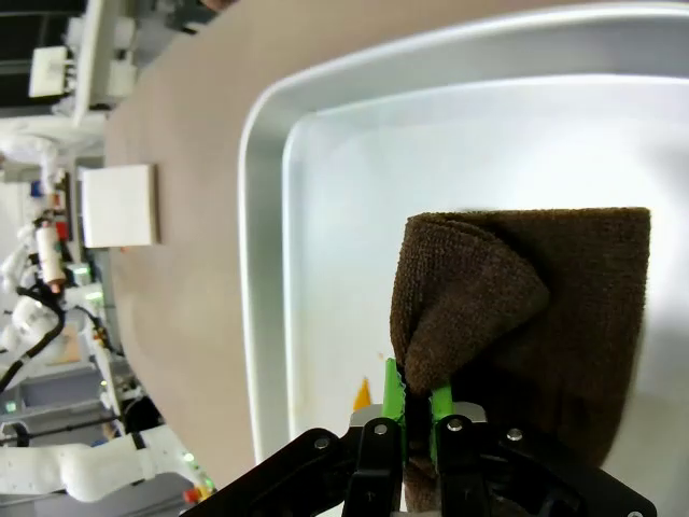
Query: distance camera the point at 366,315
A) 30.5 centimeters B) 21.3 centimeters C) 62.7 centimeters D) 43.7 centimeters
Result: B)
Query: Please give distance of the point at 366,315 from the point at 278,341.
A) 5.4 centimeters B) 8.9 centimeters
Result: B)
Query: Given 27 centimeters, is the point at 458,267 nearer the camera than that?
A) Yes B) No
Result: A)
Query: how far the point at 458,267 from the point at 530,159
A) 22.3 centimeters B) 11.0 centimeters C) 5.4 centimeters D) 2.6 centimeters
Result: C)
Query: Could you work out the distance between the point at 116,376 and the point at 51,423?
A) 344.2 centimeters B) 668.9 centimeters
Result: A)
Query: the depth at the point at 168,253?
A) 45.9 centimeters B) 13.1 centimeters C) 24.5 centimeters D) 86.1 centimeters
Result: A)
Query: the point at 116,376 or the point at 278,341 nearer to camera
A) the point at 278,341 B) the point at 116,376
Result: A)
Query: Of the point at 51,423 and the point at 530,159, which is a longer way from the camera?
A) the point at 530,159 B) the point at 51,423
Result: B)
